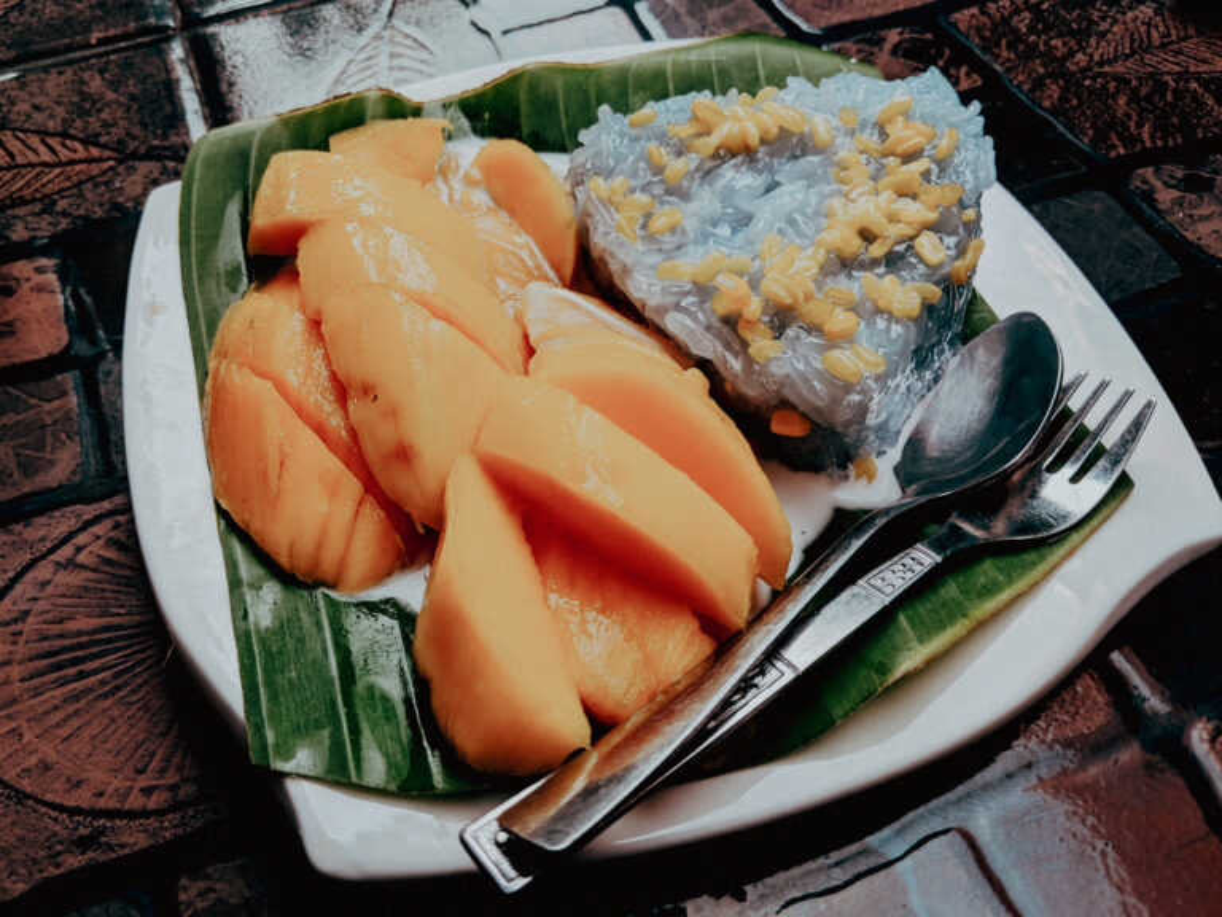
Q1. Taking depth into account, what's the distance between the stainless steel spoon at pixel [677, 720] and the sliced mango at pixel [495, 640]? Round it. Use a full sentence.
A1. The sliced mango at pixel [495, 640] lies at a distance from the stainless steel spoon at pixel [677, 720] of about 4 cm.

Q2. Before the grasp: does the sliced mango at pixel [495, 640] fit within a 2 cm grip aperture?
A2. no

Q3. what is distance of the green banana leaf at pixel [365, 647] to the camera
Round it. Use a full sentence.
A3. The estimated depth of the green banana leaf at pixel [365, 647] from the camera is 30 cm.

